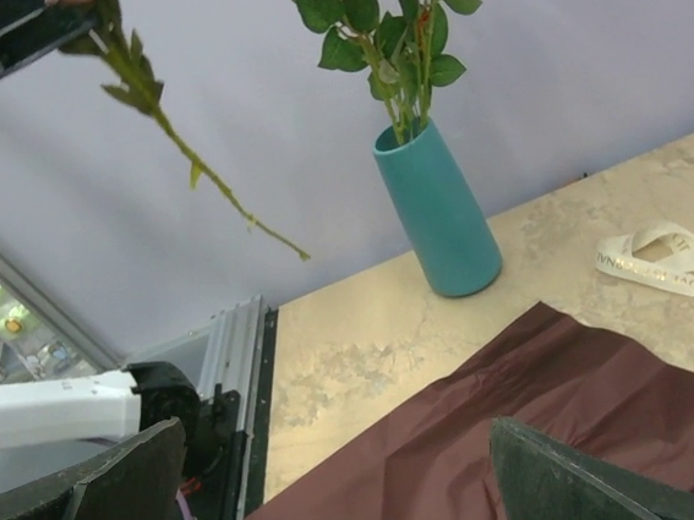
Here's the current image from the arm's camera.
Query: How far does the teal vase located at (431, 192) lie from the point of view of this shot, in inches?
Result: Around 22.8 inches.
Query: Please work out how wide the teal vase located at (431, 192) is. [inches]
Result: The teal vase located at (431, 192): about 3.4 inches.
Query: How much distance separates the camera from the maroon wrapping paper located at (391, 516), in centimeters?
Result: The maroon wrapping paper located at (391, 516) sits about 49.7 centimeters away.
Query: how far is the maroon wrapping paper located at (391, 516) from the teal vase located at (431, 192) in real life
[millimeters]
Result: About 334 millimeters.
